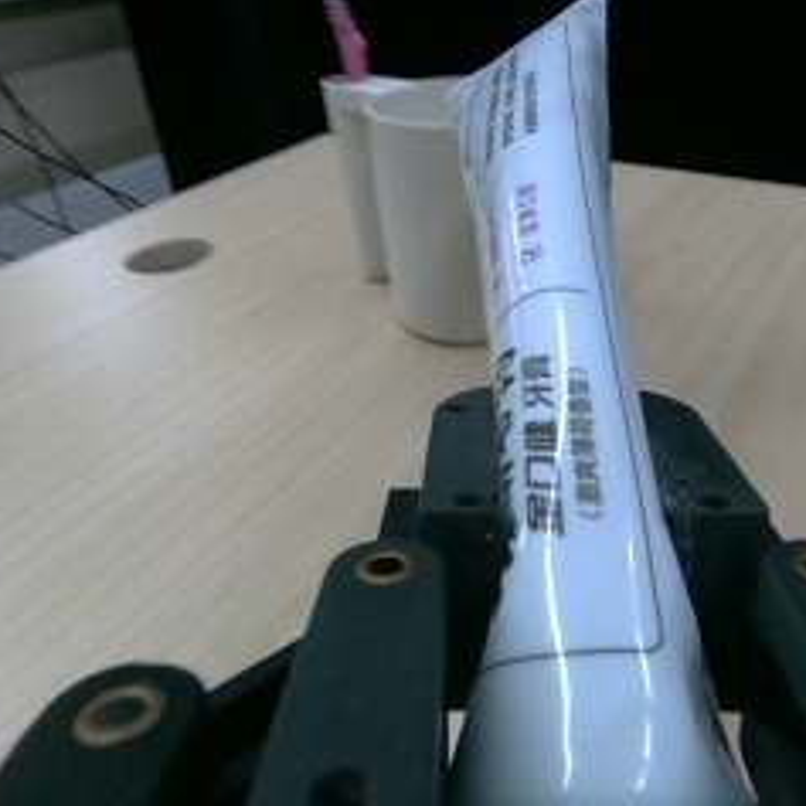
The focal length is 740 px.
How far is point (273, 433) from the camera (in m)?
0.281
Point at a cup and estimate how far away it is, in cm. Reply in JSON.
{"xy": [392, 124], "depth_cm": 27.0}
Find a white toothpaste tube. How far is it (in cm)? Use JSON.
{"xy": [593, 715], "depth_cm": 6.7}
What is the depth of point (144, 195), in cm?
165.7
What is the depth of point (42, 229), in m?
1.508
